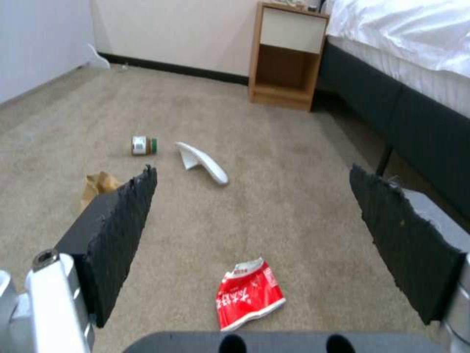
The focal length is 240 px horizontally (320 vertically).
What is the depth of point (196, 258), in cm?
62.0
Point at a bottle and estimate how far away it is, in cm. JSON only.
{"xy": [142, 145], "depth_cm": 90.2}
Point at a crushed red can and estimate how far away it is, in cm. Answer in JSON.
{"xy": [248, 294], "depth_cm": 53.5}
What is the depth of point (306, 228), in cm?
76.1
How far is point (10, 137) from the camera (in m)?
0.894
